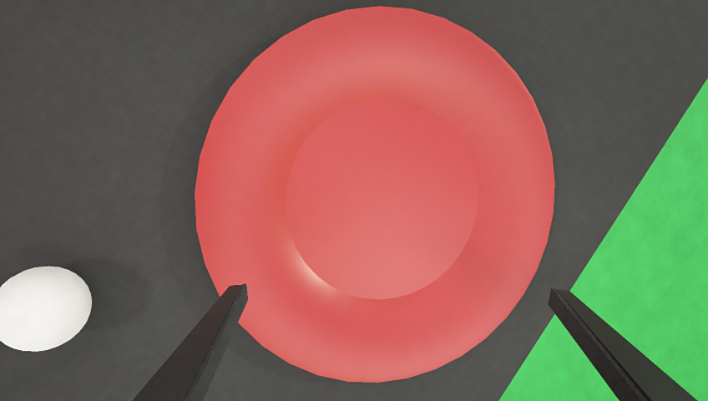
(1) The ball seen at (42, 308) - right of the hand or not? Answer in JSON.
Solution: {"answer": false}
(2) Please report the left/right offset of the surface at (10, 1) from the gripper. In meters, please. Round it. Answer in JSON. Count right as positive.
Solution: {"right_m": -0.14}
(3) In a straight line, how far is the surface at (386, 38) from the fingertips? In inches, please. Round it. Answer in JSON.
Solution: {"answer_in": 5}
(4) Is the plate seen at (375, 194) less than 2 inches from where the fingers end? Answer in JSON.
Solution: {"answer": false}
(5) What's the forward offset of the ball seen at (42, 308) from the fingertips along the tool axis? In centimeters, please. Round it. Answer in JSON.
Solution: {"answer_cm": 4}
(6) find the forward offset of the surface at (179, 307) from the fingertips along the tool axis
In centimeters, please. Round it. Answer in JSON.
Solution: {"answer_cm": 7}
